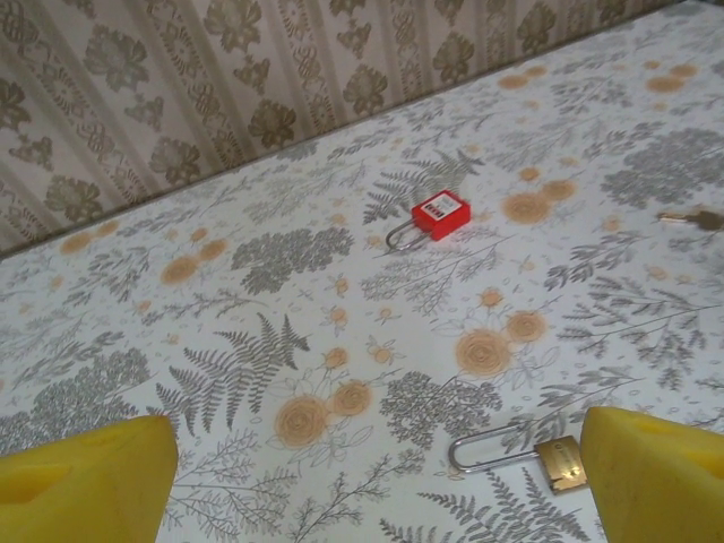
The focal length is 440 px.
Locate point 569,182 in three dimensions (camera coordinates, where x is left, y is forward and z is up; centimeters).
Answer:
(-21.0, 45.1, 9.2)

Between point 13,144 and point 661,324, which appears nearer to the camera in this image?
point 661,324

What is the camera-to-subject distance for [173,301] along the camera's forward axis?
444 millimetres

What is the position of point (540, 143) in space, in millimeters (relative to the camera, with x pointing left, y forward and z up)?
(-201, 505, 149)

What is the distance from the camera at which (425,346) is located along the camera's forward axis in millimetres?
353

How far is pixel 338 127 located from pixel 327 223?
236 mm

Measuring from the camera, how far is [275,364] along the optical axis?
36.9cm

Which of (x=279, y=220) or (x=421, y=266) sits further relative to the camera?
(x=279, y=220)

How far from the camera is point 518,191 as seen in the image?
17.97 inches

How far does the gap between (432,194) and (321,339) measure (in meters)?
0.21

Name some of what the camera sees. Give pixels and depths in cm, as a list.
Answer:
- red padlock (439, 215): 42.4 cm
- small brass padlock (560, 463): 26.5 cm
- key (692, 218): 38.7 cm

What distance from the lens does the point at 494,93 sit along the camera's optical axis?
0.60m

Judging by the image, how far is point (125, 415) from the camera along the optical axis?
0.36 metres

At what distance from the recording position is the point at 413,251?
427 millimetres

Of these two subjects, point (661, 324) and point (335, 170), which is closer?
point (661, 324)

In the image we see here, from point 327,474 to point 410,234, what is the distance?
238mm

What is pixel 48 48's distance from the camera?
473 millimetres

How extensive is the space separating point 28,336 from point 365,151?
1.403 feet
